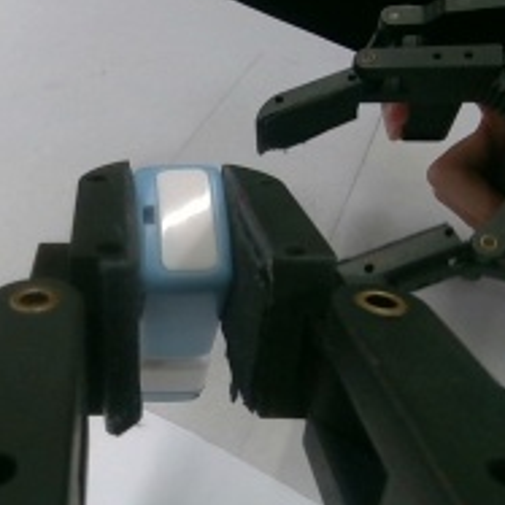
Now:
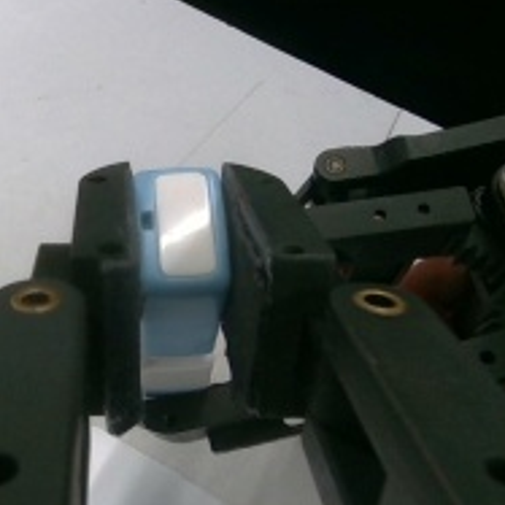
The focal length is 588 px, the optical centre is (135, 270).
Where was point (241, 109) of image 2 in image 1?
[242, 83]
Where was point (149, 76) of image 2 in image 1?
[151, 57]
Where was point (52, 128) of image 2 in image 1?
[61, 116]
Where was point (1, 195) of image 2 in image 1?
[19, 187]
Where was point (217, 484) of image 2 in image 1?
[238, 445]
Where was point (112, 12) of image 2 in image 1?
out of view
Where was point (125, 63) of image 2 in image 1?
[126, 45]
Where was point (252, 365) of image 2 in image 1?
on the gripper
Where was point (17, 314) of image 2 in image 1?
on the gripper
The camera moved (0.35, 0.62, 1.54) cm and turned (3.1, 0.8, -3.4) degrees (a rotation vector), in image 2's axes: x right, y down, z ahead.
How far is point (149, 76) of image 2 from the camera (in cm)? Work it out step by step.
In image 1: (151, 57)
Lens distortion: small
Without the rotation = (151, 57) rotated by (-3.1, -0.8, 3.4) degrees = (154, 93)
Disparity in y = 93 - 76 = 17 px
Pixels from centre = 93 - 270 = -177 px
Depth = (focal length * move down - pixels from centre * move ahead) / disparity = (588 * 0.62 - (-177) * 1.54) / 17 = (364.56 - (-272.58)) / 17 = 637.14 / 17 = 37.5 cm
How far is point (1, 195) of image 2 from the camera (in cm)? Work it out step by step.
In image 1: (19, 187)
Lens distortion: small
Without the rotation = (19, 187) rotated by (-3.1, -0.8, 3.4) degrees = (15, 212)
Disparity in y = 212 - 195 = 17 px
Pixels from centre = 212 - 270 = -58 px
Depth = (focal length * move down - pixels from centre * move ahead) / disparity = (588 * 0.62 - (-58) * 1.54) / 17 = (364.56 - (-89.32)) / 17 = 453.88 / 17 = 26.7 cm
